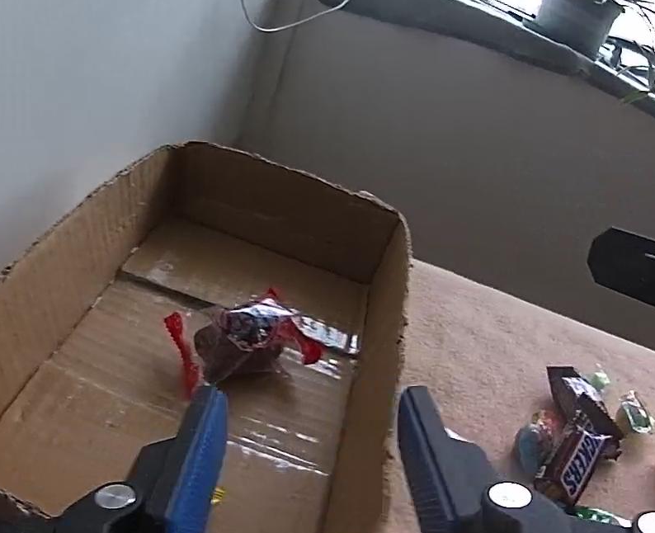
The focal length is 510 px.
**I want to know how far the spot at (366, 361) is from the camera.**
27.6 centimetres

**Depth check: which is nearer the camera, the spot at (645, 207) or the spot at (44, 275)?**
the spot at (44, 275)

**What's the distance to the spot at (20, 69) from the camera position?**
21.5 centimetres

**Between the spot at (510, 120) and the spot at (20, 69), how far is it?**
70.0 centimetres

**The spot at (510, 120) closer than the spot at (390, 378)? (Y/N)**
N

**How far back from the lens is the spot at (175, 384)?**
24.5 centimetres

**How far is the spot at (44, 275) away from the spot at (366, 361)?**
17.4 centimetres

